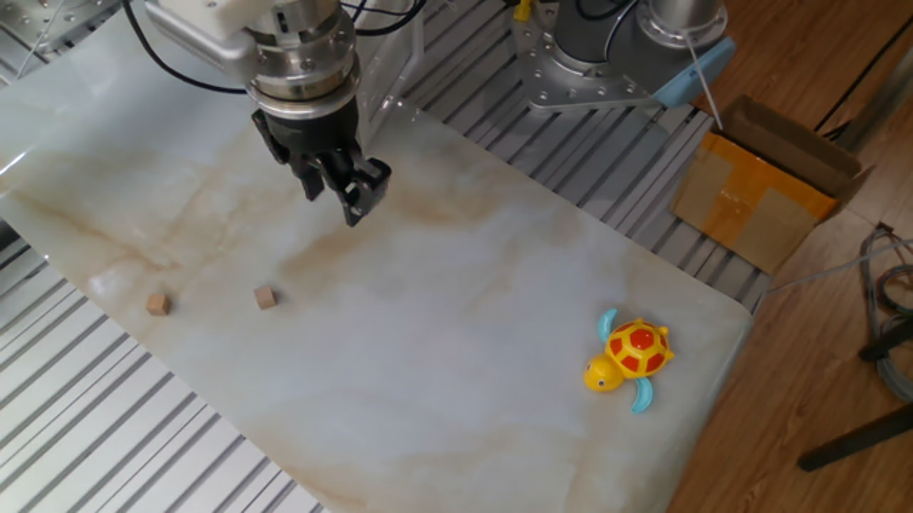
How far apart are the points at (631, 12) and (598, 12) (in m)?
0.05
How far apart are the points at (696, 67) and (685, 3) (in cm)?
9.5
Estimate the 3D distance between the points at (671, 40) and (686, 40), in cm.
1.9
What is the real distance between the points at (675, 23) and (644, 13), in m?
0.05
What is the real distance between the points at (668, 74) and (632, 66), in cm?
5.7
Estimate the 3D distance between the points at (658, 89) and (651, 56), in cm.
4.9
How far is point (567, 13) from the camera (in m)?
0.95
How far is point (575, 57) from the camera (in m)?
0.99
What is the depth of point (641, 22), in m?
0.85
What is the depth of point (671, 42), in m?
0.83
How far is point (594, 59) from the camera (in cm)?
98.4
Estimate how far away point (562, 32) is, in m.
0.98
